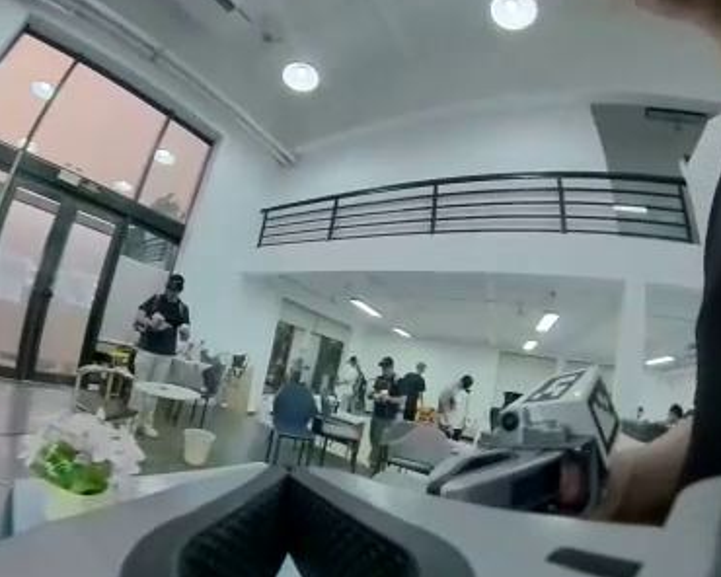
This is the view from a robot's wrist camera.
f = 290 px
[request] The surface at (189, 53) or the surface at (281, 121), which one's closer?
[reply] the surface at (189, 53)
[request] The surface at (497, 355) or the surface at (96, 147), which one's closer?
[reply] the surface at (96, 147)
[request] The surface at (96, 248) or the surface at (359, 188), which one's closer?
[reply] the surface at (96, 248)
